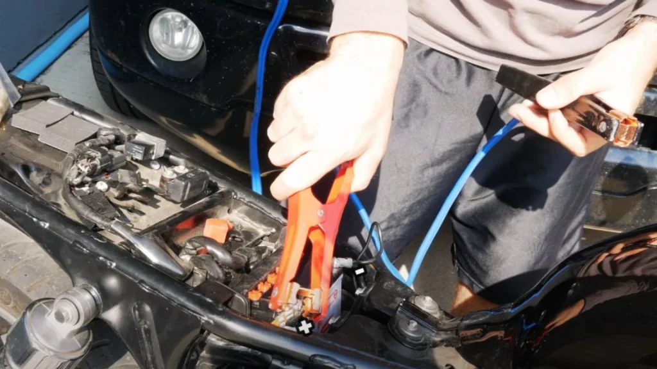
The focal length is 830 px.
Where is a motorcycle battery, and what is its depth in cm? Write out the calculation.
Position in the image: (319, 323)
Edges: (251, 305), (341, 305)
Apparent size = 341 - 251 = 90 px
True size ≈ 8.5 cm
Distance from the camera = focal length × true size / apparent size = 830 × 8.5 / 90 = 78.4 cm
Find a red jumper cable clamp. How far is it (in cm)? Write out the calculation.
Position in the image: (322, 249)
Edges: (283, 324), (343, 164)
Apparent size = √((343 - 283)² + (324 - 164)²) = 171 px
True size ≈ 15.4 cm
Distance from the camera = focal length × true size / apparent size = 830 × 15.4 / 171 = 74.7 cm
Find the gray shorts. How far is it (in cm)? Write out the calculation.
Position in the image: (498, 192)
Edges: (398, 88), (555, 263)
Apparent size = √((555 - 398)² + (263 - 88)²) = 235 px
True size ≈ 27.1 cm
Distance from the camera = focal length × true size / apparent size = 830 × 27.1 / 235 = 95.7 cm
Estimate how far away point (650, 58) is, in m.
0.816
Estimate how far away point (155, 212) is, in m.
0.855
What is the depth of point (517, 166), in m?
0.958
